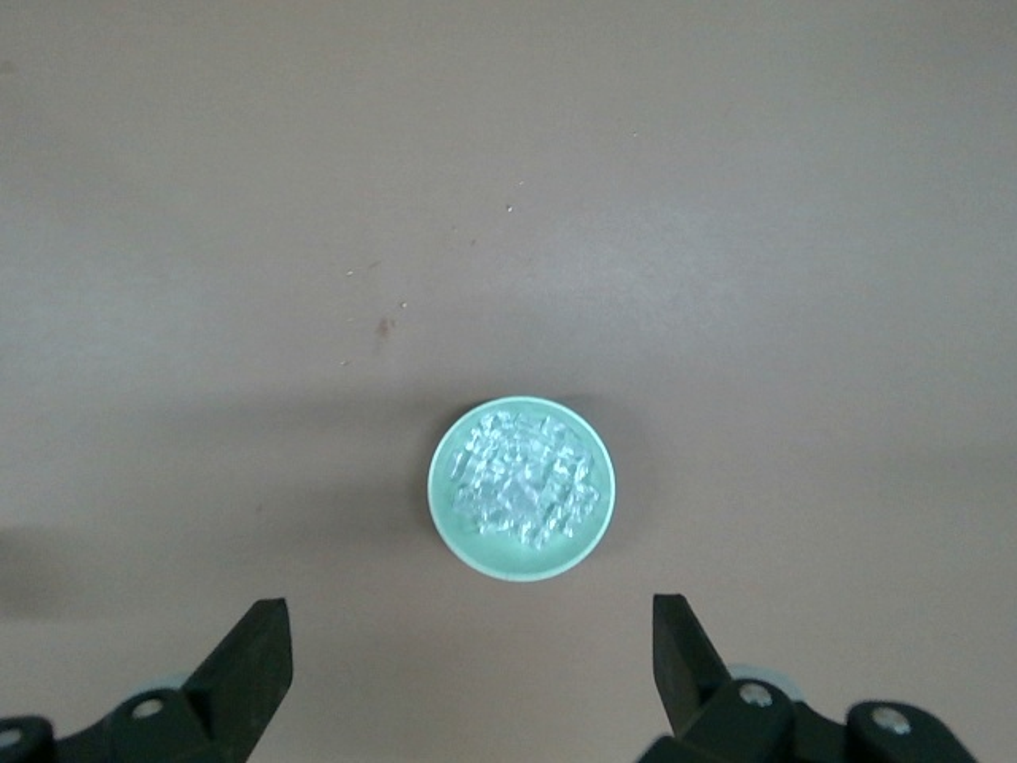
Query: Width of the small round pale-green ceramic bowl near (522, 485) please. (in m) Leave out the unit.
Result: 0.136
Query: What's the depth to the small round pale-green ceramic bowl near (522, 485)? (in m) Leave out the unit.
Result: 0.471
